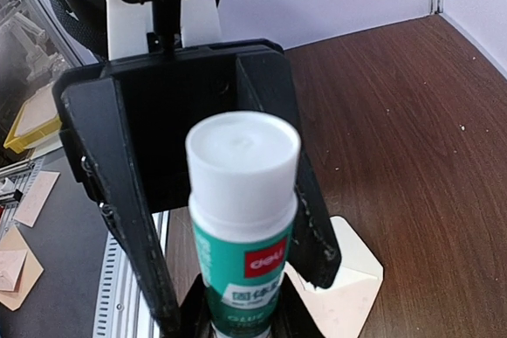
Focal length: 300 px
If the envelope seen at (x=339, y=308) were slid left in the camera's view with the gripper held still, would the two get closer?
yes
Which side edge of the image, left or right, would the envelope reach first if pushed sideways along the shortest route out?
right
